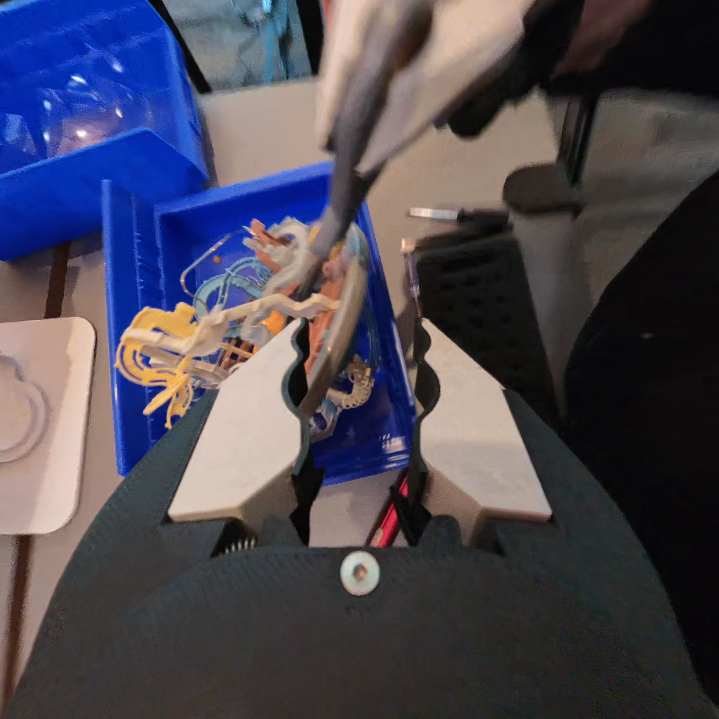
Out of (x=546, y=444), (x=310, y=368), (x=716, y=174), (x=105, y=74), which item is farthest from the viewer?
(x=105, y=74)

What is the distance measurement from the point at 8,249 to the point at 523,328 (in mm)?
576

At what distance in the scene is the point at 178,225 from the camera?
13.14 inches

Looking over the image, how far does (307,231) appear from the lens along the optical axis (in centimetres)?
19.6

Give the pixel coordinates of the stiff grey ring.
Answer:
[341, 332]

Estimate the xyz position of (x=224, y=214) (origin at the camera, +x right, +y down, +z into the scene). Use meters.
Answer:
(-0.143, -0.153, 0.333)

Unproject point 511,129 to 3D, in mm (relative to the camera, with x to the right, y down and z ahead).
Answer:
(172, -261, 353)

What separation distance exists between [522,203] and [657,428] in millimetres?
252

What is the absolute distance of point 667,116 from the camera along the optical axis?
1370 mm

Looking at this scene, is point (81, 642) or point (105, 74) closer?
point (81, 642)

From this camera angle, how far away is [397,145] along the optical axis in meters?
0.108

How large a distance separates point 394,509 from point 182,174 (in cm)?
39.9

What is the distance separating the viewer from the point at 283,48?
1670mm

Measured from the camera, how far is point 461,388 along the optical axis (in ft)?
0.302

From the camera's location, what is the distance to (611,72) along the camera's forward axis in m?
0.201

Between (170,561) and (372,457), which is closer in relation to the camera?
(170,561)

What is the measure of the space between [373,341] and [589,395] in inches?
6.65

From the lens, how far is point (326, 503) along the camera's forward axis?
0.302 metres
